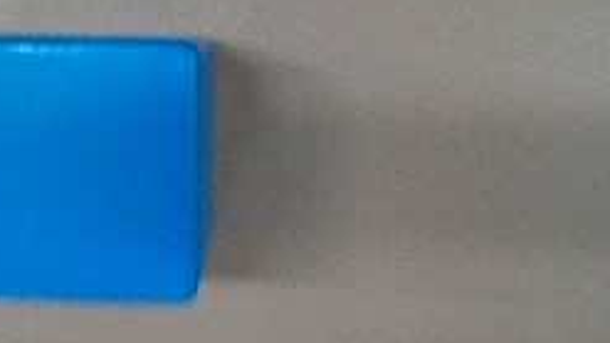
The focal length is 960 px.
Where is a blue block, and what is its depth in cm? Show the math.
Position in the image: (75, 144)
Opposite edges: (75, 38), (75, 299)
Apparent size = 299 - 38 = 261 px
Physical size ≈ 4.8 cm
Distance = focal length · physical size / apparent size = 960 · 4.8 / 261 = 17.7 cm
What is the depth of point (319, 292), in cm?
22.9
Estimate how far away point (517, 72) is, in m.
0.22
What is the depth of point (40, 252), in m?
0.17
